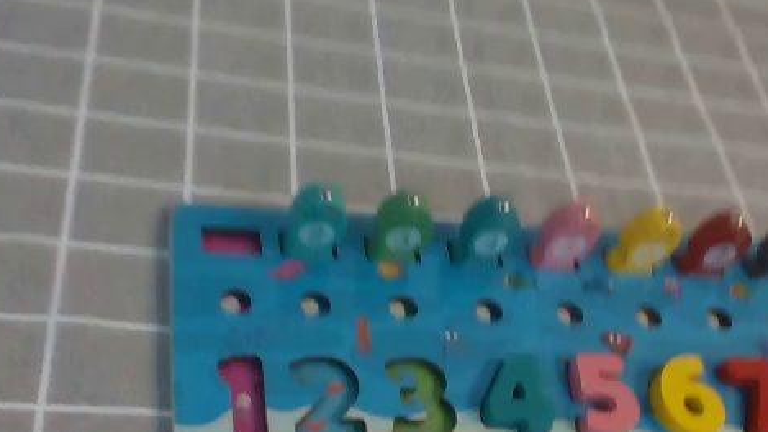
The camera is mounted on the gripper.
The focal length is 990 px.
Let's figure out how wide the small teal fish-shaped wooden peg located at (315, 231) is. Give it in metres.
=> Something like 0.024 m.
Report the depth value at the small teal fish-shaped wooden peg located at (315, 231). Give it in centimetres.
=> Around 41.2 cm.
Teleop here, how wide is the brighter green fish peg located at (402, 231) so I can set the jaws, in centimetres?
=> Something like 2.5 cm.
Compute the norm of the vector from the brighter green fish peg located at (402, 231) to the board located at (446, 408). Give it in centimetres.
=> It comes to 7.8 cm.
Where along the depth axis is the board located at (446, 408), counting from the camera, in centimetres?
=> The board located at (446, 408) sits about 39.6 cm away.
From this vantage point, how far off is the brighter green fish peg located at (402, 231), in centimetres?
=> Roughly 41.7 cm.
